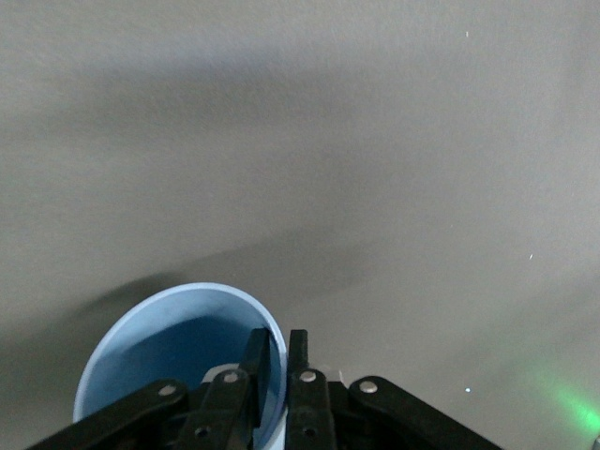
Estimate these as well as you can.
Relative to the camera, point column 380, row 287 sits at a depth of 25.2 centimetres.
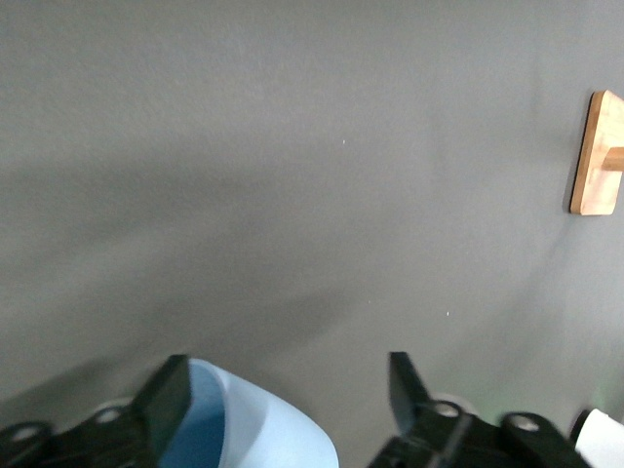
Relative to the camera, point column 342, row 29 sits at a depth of 23.9 centimetres.
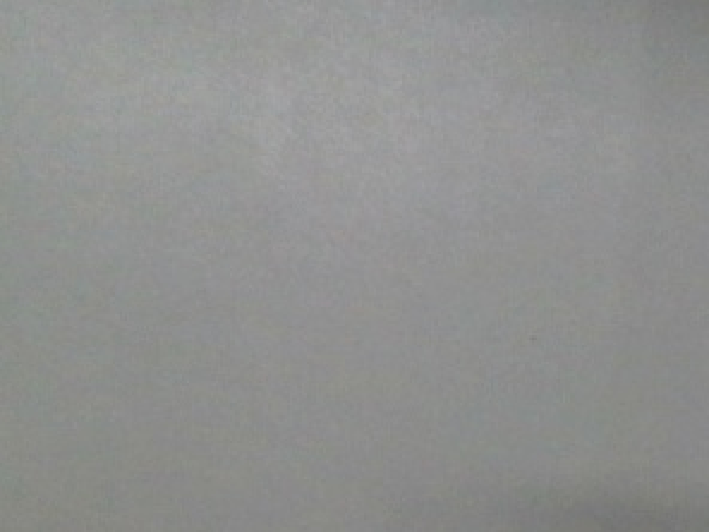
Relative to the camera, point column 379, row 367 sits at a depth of 56.7 centimetres.
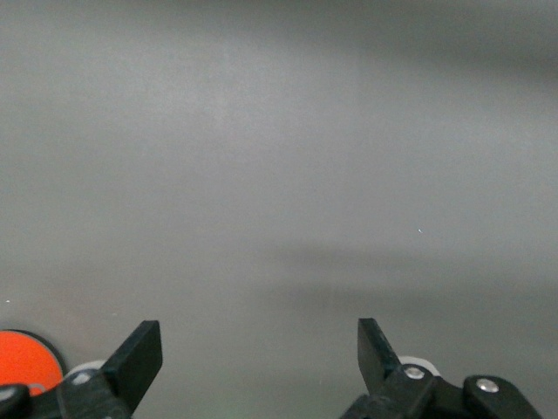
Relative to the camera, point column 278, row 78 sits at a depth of 53.2 centimetres.
